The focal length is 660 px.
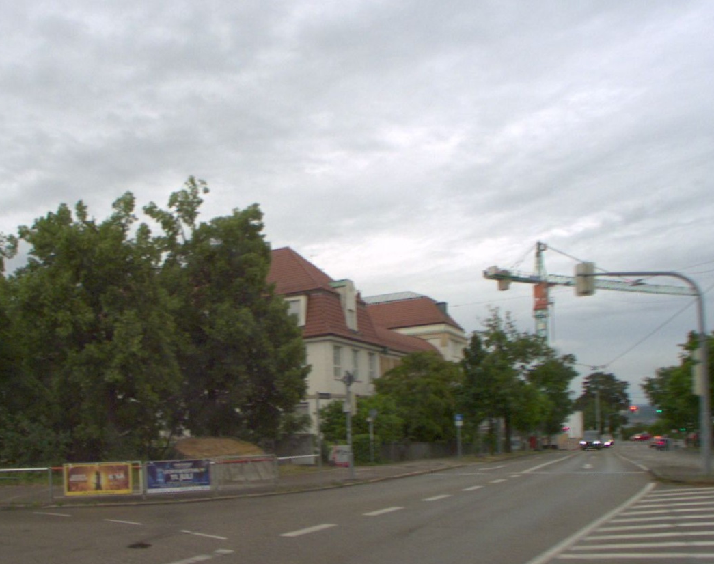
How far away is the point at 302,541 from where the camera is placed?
903 centimetres

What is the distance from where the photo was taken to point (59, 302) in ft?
71.5

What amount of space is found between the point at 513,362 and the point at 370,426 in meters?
28.6

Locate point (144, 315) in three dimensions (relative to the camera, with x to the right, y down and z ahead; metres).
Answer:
(-8.26, 1.04, 25.24)

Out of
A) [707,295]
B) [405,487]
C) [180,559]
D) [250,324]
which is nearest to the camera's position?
[180,559]

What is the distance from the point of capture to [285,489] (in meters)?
18.8

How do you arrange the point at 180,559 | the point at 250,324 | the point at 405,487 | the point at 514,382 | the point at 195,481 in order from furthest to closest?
the point at 514,382 > the point at 250,324 > the point at 405,487 > the point at 195,481 > the point at 180,559

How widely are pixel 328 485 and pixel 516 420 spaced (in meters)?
53.9

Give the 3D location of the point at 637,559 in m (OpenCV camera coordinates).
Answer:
(3.04, 3.08, 8.00)

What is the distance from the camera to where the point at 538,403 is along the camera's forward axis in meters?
70.1

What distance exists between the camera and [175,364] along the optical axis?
2595 cm

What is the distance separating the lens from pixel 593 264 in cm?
2279

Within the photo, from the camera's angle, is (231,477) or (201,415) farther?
(201,415)

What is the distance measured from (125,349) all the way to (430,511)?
12862 mm

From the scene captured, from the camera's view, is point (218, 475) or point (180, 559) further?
point (218, 475)

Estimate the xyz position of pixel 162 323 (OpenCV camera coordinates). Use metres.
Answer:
(-7.66, 1.42, 25.75)

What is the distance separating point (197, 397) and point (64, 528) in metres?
19.4

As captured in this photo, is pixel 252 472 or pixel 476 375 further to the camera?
pixel 476 375

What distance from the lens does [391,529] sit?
1016 centimetres

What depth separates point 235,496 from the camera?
1723 centimetres

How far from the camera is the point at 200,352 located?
97.8 feet

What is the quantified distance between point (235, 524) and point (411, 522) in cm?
293

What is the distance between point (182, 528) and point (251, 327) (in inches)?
791
